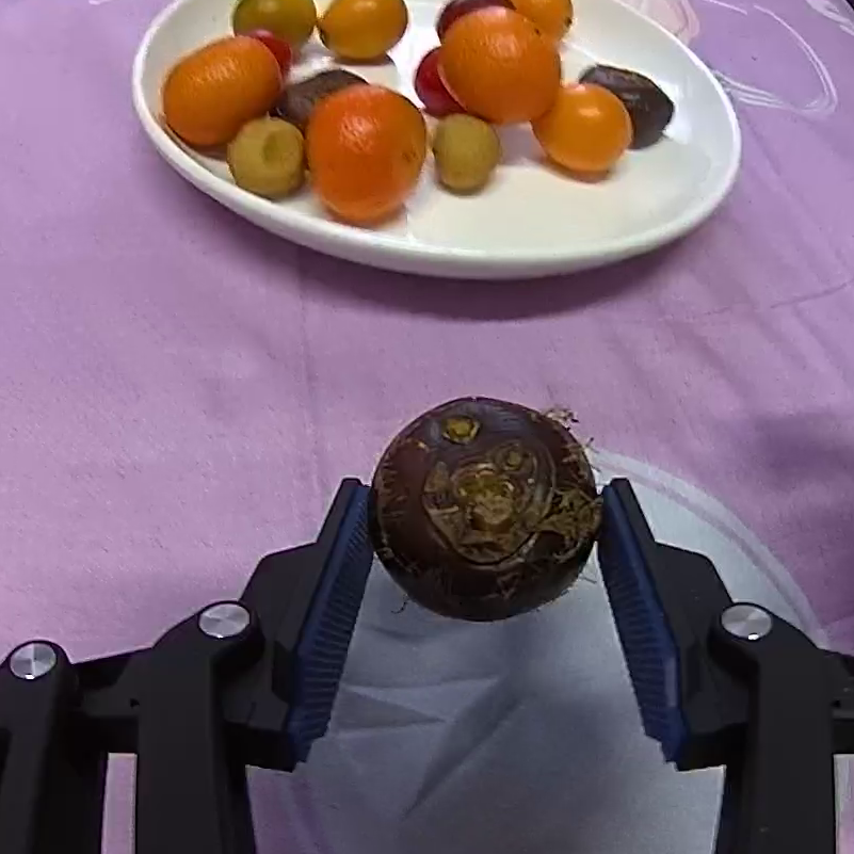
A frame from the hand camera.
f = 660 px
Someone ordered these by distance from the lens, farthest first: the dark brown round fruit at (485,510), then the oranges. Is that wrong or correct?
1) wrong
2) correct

1) wrong

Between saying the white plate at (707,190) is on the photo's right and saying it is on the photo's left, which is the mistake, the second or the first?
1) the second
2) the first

1) the second

